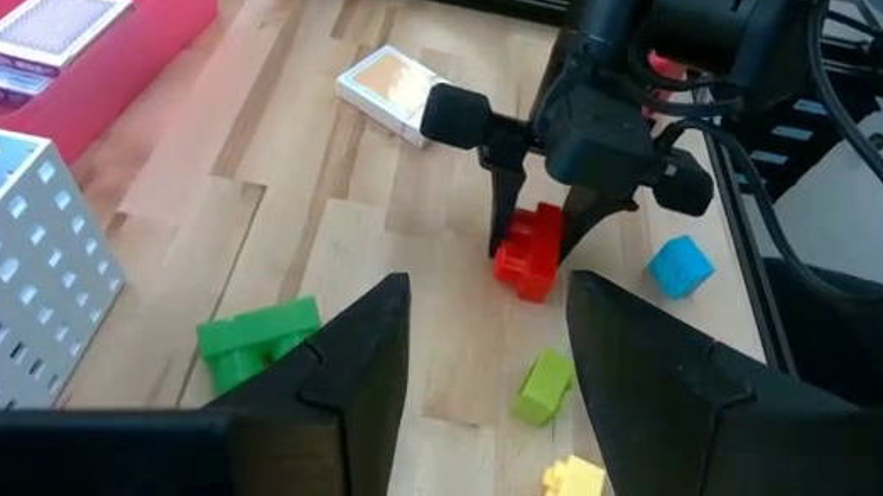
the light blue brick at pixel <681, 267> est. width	3.6 cm
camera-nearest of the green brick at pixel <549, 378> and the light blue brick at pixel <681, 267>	The green brick
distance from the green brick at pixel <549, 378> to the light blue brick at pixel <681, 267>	13.7 cm
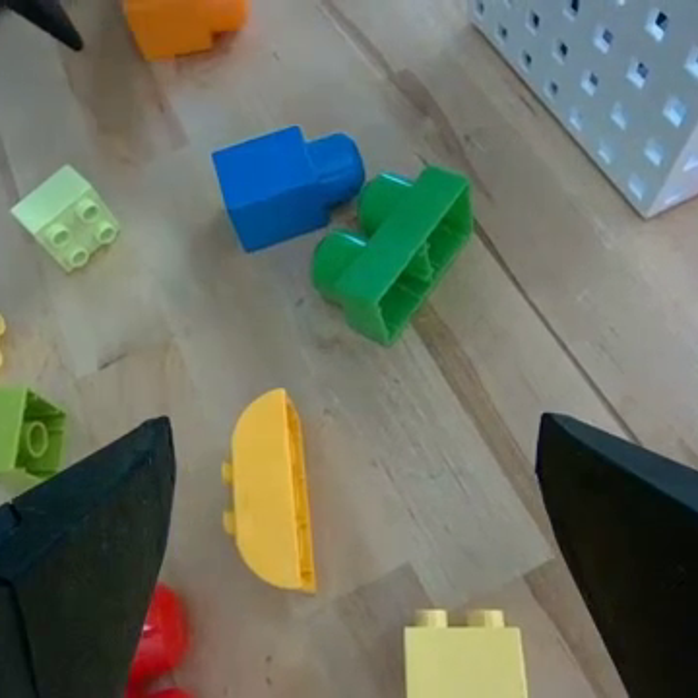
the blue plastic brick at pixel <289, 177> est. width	5.7 cm
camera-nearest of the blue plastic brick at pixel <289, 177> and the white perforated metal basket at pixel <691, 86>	The white perforated metal basket
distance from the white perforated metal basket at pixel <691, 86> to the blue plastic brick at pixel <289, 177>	14.0 cm
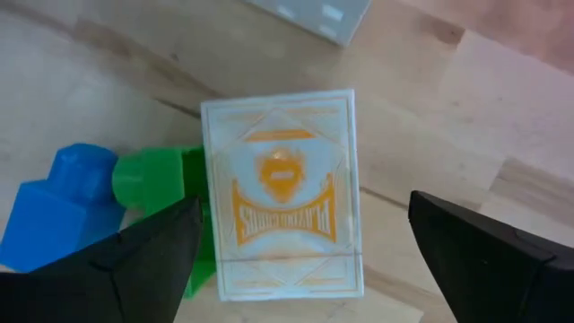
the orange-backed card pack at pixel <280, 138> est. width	6.4 cm
